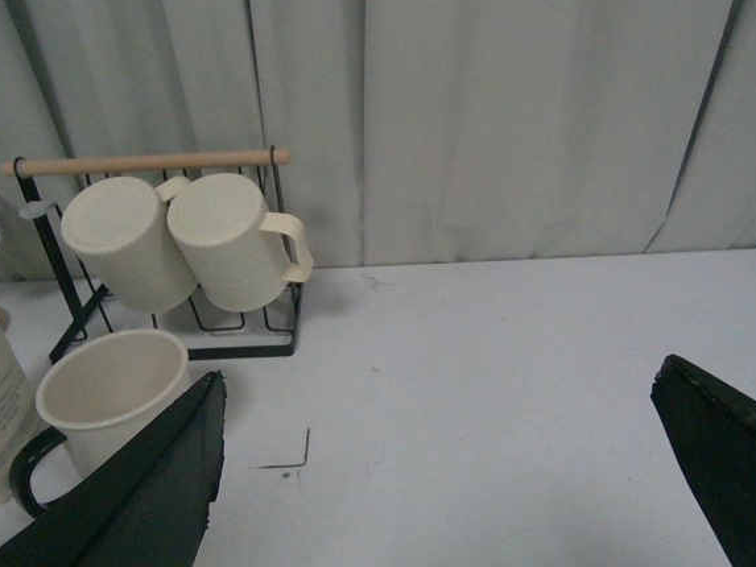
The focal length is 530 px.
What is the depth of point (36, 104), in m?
0.490
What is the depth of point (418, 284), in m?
0.592
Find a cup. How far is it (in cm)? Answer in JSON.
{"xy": [226, 231], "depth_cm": 39.3}
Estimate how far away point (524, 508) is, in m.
0.355
